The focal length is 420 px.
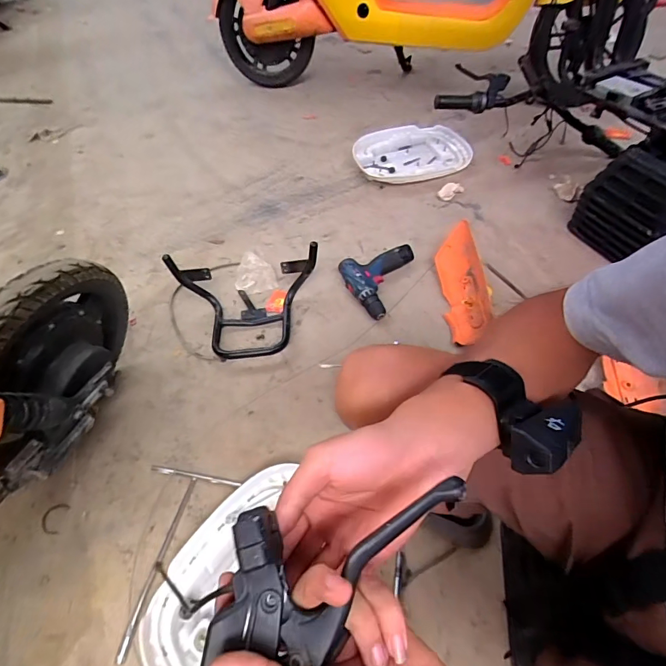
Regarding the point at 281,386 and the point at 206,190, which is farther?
the point at 206,190

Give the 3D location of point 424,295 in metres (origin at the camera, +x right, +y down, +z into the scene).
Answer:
(0.223, -0.092, 1.010)

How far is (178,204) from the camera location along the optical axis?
1.269 m

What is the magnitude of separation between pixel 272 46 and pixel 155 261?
3.538 feet

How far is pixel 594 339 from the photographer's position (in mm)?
342

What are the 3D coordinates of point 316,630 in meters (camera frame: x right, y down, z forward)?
(-0.008, 0.157, 0.220)

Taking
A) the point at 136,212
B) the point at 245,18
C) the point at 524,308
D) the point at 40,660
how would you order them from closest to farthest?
the point at 524,308, the point at 40,660, the point at 136,212, the point at 245,18

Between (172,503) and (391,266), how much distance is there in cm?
69.9

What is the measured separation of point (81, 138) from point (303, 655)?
1.792 m

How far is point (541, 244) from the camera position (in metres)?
1.099

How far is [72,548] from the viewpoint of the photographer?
2.334ft

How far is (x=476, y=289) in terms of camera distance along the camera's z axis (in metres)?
1.005

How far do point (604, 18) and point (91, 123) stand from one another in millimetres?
1654

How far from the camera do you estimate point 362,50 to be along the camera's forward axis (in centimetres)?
194.1

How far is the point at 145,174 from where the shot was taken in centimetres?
137.4

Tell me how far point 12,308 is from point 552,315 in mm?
653

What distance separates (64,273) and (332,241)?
0.672m

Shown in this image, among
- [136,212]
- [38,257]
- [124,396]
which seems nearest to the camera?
[124,396]

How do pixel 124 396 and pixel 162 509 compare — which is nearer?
pixel 162 509

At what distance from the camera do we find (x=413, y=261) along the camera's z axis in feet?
3.515

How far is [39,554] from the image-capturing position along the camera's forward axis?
0.708 metres

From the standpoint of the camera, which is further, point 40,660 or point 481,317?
point 481,317

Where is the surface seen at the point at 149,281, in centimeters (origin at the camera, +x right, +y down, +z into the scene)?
(-47.4, -13.3, 108.0)
